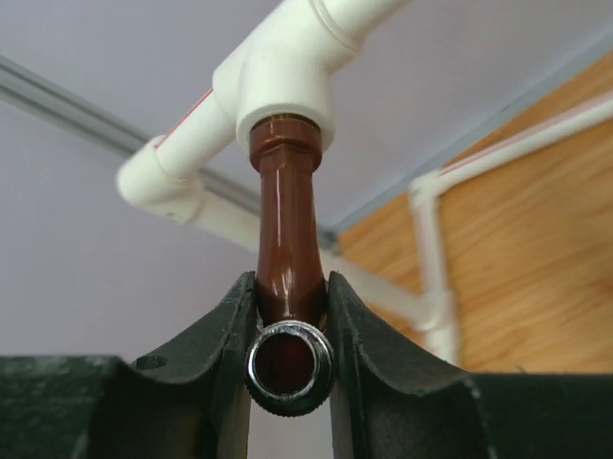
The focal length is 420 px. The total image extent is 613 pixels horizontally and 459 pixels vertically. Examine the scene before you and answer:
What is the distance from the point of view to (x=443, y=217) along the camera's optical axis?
1.798 ft

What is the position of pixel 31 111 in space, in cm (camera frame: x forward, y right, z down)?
(44.2, -30.1, -12.9)

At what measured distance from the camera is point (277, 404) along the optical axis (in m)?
0.10

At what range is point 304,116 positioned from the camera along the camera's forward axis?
15.6 centimetres

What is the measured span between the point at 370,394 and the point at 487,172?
1.710 feet

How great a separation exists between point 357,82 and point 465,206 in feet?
0.68

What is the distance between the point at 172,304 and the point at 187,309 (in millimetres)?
18

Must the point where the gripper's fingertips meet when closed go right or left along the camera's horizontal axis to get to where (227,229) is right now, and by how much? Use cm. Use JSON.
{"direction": "left", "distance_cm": 5.1}

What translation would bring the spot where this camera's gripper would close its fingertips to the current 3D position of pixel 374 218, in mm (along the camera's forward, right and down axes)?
(493, 108, -36)

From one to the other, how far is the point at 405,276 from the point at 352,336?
1.587 ft

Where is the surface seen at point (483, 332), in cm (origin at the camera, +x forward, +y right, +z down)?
(45.6, 19.4, 11.3)

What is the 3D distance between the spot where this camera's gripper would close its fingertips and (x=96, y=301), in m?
0.32

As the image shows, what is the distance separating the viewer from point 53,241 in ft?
1.29

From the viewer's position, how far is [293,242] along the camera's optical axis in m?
0.13

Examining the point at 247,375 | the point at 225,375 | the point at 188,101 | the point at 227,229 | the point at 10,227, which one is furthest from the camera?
the point at 188,101

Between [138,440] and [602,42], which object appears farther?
[602,42]

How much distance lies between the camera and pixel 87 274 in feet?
1.31

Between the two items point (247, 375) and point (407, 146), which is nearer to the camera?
point (247, 375)

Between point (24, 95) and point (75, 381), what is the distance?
509 millimetres

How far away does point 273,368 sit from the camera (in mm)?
107

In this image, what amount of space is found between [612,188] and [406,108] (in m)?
0.25

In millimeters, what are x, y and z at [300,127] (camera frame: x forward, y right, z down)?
(153, -2, -38)

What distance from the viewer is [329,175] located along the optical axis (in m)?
0.63

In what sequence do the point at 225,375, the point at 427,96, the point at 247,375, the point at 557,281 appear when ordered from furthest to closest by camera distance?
the point at 427,96 > the point at 557,281 > the point at 247,375 > the point at 225,375

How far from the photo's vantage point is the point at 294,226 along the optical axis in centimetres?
13.6

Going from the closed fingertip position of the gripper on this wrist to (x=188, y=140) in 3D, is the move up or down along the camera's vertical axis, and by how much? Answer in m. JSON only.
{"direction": "up", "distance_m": 0.065}

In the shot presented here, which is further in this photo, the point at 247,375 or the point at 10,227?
the point at 10,227
